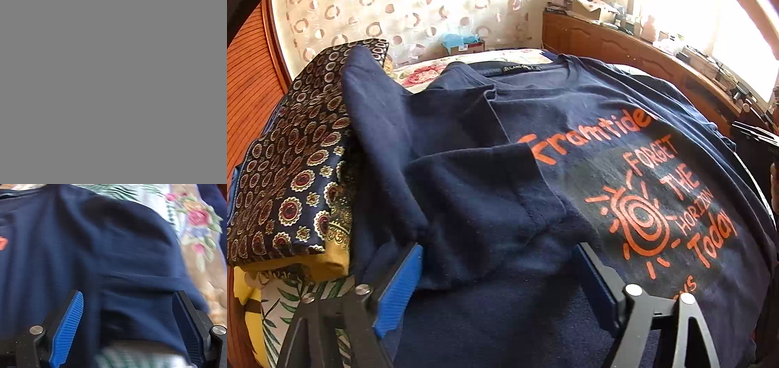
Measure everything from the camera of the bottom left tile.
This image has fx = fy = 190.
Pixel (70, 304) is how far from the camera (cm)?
10 centimeters

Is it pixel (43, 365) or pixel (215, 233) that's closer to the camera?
Pixel (43, 365)

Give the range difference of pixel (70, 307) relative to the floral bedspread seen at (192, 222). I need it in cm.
-57 centimeters

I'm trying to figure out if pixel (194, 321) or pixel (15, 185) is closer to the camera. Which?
Pixel (194, 321)

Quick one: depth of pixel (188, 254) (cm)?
56 centimeters

